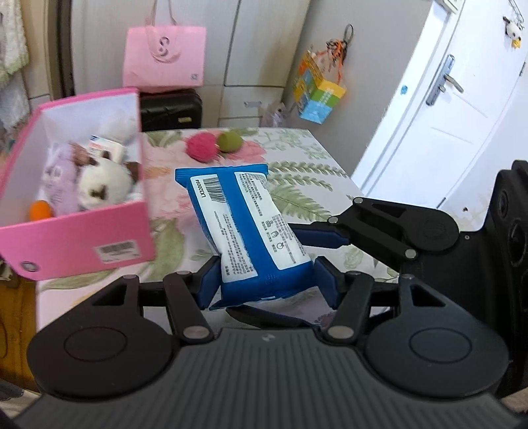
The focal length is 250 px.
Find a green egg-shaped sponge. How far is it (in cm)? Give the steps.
Pixel: (230, 142)
Opposite edges: (216, 141), (243, 141)
Span in the image = 243 - 216 = 27 px
Real span ~ 5.2 cm
Distance from the camera = focal length * real span / span in the image = 250 * 5.2 / 27 = 48.1 cm
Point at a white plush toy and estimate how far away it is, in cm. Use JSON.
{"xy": [105, 182], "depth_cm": 26.6}
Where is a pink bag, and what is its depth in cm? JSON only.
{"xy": [164, 58], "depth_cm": 73.6}
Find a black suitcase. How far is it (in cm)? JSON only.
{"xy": [177, 109], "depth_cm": 82.4}
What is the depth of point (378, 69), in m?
0.673
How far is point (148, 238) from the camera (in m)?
0.242
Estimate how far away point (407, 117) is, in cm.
71.9
